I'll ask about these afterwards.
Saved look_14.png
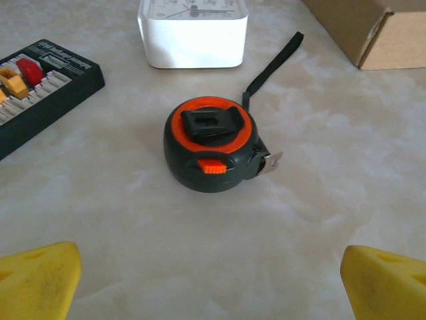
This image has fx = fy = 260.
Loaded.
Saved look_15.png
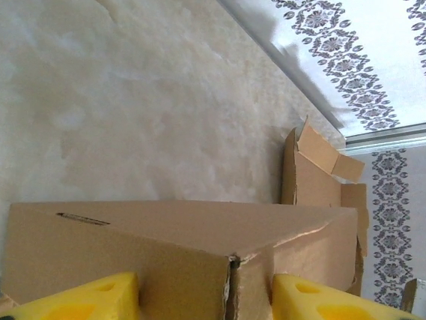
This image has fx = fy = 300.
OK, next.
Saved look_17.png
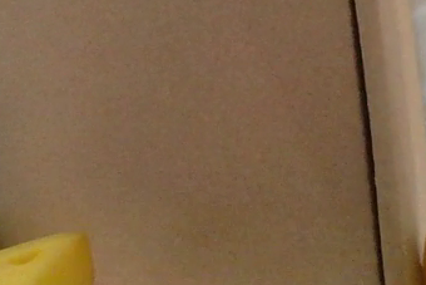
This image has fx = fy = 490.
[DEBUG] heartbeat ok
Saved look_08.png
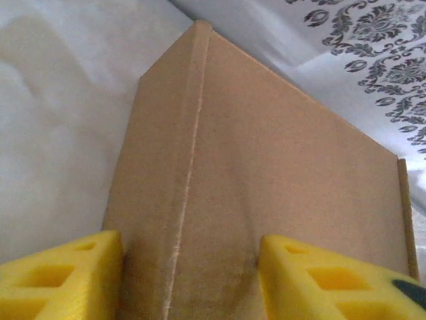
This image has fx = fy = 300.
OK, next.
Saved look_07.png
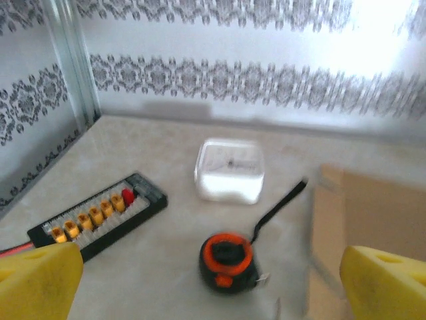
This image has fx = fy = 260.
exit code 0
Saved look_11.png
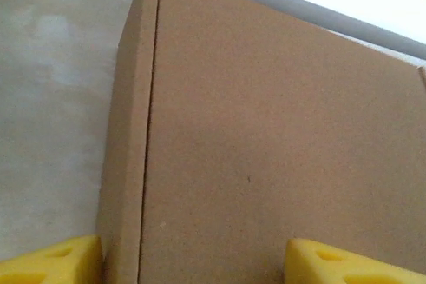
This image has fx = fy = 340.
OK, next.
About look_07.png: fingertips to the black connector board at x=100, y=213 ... 9.6 inches
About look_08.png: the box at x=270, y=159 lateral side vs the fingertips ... right
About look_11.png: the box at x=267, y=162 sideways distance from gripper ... right by 0.9 inches
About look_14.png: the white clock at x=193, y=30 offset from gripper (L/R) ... left by 0.5 inches
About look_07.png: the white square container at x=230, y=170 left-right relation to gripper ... right
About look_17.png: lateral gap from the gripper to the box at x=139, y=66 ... left by 1.0 inches
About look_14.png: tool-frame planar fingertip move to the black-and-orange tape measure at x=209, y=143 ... left by 0.0 inches and up by 0.8 inches
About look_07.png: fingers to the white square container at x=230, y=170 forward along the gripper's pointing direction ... 9.3 inches
